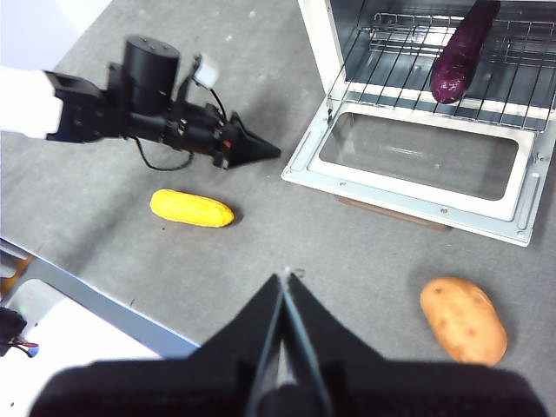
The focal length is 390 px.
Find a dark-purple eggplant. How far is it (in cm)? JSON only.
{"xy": [465, 49], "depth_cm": 42.6}
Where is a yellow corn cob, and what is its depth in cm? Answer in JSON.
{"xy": [192, 208], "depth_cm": 53.4}
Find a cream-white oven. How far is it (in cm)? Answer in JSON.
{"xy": [313, 35], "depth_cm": 48.3}
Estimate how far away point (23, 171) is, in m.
0.74
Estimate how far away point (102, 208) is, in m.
0.64
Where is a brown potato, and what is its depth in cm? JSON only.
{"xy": [462, 320], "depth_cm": 36.5}
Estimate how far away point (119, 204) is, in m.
0.63
